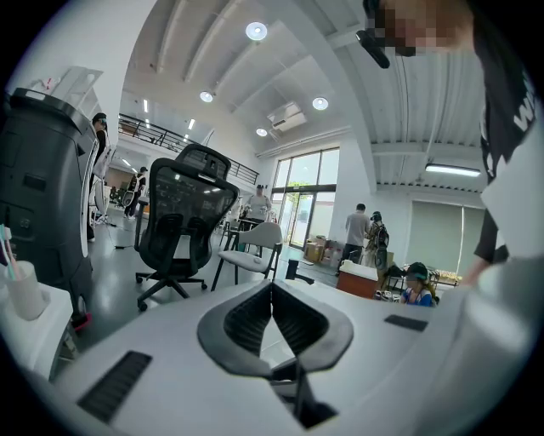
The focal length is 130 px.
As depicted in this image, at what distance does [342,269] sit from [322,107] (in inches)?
180.05

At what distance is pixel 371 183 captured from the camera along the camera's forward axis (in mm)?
2709

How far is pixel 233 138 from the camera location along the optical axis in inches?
208.19

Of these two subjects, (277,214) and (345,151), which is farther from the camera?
(277,214)

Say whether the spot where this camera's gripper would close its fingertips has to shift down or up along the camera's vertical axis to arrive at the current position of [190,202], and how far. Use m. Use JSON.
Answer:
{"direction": "up", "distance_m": 0.134}

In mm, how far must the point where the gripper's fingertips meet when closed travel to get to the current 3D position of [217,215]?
766

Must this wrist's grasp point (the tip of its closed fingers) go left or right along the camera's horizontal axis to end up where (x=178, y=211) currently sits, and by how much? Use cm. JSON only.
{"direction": "left", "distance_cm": 52.6}

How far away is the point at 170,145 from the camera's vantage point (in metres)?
3.824

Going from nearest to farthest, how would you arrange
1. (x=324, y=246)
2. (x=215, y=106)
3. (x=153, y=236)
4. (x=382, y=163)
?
(x=153, y=236)
(x=382, y=163)
(x=324, y=246)
(x=215, y=106)

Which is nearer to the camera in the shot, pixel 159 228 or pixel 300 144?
pixel 159 228

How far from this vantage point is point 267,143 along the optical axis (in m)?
6.212

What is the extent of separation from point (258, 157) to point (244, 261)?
6.547 meters

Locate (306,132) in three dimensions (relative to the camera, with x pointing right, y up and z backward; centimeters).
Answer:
(145.2, 344.4, -458.5)

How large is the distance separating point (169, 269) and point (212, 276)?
2.704 feet

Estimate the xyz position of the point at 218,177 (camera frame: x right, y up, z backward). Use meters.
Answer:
(-0.281, 0.208, -0.636)

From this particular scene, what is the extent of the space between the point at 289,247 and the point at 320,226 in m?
1.482

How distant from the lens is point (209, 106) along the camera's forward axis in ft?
13.546

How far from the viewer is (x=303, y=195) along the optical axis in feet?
16.779

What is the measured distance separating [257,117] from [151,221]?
618.0 cm

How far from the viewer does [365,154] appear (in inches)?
72.61

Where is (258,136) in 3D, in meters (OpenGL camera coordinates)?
(-0.626, 4.162, -6.014)

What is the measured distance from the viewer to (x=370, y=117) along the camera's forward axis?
50.97 inches

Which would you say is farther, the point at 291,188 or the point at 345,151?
the point at 291,188

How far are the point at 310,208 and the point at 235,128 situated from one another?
4961 mm

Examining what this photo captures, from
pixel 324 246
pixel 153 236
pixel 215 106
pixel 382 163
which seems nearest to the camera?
pixel 153 236

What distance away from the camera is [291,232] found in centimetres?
516.7

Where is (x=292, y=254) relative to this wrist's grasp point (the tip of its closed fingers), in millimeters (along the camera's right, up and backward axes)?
(695, -1152, -3866)
